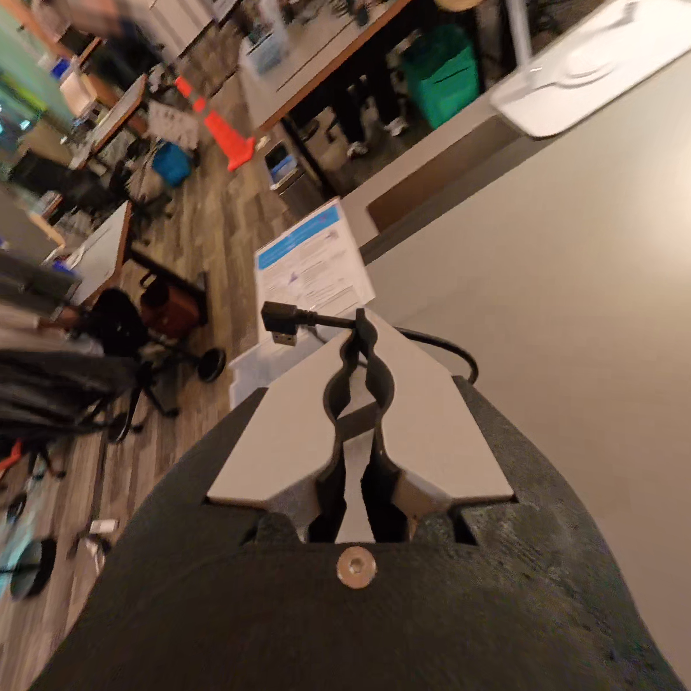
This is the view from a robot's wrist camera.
- Hey, which is nearer the camera, the printed sheet seen at <310, 261> or the table seen at <588, 346>?
- the table
- I'd like the distance from the camera to the orange cone seen at <224, 124>.
- 293.8 centimeters
- If I'm looking through this camera, how far away is the spot at pixel <53, 294>?
- 149.1 centimeters
